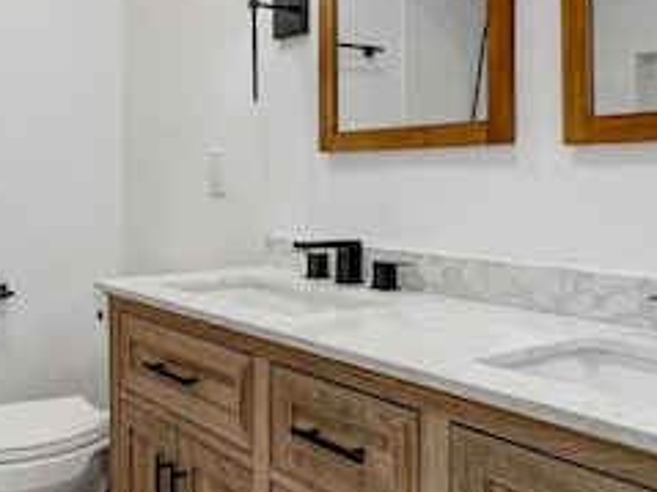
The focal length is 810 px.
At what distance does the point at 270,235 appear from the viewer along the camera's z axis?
7.37ft

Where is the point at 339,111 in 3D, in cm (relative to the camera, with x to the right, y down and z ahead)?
(2, -34, 202)

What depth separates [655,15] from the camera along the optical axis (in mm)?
1413

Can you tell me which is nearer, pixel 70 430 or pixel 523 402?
pixel 523 402

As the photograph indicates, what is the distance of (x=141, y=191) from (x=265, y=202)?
702 millimetres

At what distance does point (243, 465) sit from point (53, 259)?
1.56 m

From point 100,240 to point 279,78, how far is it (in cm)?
104

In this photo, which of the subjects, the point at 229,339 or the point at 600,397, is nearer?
the point at 600,397

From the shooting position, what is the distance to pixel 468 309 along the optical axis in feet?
5.26

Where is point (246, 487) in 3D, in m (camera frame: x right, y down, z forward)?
(-0.15, 0.41, 1.42)

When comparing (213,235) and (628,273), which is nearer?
(628,273)

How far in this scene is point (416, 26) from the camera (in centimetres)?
183

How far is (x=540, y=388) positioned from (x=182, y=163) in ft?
5.85

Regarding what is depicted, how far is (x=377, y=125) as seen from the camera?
1934 millimetres

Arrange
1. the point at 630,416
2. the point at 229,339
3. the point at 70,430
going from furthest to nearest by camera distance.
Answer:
the point at 70,430 → the point at 229,339 → the point at 630,416

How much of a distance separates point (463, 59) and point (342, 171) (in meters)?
0.46

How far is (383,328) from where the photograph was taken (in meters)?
1.36

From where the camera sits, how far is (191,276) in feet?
6.57

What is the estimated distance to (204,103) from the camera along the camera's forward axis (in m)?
2.45

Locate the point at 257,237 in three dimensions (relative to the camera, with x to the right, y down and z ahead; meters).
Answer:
(-0.21, -0.03, 2.29)

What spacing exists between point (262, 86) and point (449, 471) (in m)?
1.43

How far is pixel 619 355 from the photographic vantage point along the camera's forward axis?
1336 millimetres

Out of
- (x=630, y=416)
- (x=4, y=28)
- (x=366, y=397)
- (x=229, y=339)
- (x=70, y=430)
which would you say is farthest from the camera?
(x=4, y=28)
